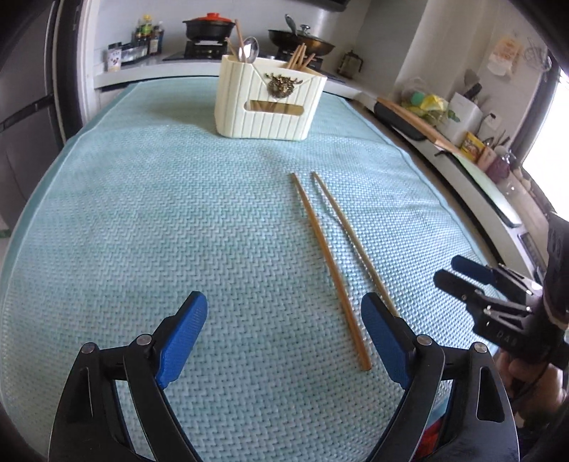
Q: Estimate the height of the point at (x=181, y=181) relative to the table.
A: Approximately 0.0 inches.
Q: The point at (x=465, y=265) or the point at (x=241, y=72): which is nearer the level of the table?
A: The point at (x=465, y=265).
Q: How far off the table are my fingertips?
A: Approximately 1.7 inches.
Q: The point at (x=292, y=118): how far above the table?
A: Approximately 1.6 inches.
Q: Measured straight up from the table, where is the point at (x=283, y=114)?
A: Approximately 1.9 inches.
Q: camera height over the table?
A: Approximately 6.4 inches.
